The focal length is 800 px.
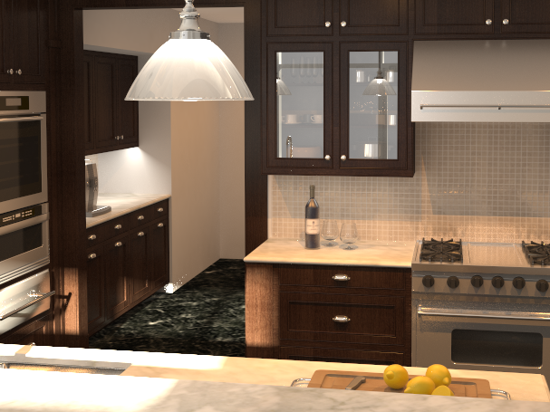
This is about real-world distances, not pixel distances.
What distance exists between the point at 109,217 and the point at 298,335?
2128mm

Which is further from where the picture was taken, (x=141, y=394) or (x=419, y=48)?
(x=419, y=48)

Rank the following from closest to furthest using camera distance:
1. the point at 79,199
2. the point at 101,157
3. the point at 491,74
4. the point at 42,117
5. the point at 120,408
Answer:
the point at 120,408, the point at 491,74, the point at 42,117, the point at 79,199, the point at 101,157

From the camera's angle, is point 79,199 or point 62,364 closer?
point 62,364

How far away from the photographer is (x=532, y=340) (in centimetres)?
428

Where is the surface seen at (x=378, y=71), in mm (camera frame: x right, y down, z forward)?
(598, -775, 4564)

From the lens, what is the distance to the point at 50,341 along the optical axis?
5356mm

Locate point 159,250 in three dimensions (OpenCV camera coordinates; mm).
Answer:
(-1017, 387, 7219)

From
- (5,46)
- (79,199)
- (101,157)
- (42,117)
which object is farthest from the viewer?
(101,157)

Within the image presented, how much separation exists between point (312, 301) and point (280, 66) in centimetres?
137

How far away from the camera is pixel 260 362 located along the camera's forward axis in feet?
9.14

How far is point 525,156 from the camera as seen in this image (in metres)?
4.74

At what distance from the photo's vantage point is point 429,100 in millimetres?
4231

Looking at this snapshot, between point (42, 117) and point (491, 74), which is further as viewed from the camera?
point (42, 117)

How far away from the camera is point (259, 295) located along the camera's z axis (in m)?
4.57

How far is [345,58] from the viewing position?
15.0 ft

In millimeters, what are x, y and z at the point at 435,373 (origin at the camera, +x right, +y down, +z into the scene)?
(481, 499, 2426)

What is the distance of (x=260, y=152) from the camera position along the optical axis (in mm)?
5078

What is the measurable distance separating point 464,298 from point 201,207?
14.3ft

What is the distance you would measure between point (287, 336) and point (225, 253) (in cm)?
443

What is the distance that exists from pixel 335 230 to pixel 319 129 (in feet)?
2.00

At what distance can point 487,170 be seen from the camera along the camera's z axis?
4.80 metres

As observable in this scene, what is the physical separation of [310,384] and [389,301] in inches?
77.8
